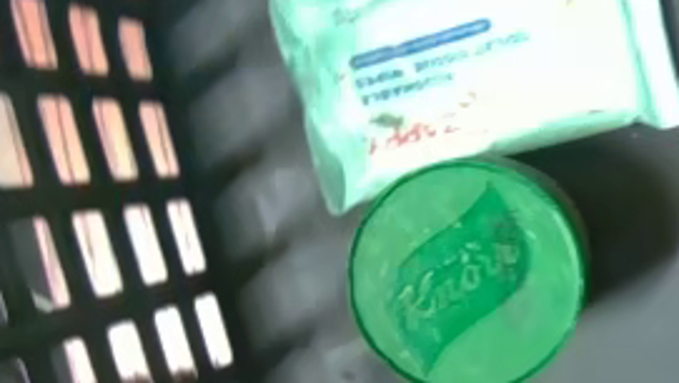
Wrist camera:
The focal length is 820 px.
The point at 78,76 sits 28.1 cm from the camera.
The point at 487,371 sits 21.9 cm from the camera.
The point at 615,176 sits 28.4 cm from the camera.
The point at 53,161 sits 26.2 cm from the camera.
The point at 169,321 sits 28.8 cm from the camera.
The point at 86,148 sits 27.5 cm from the camera.
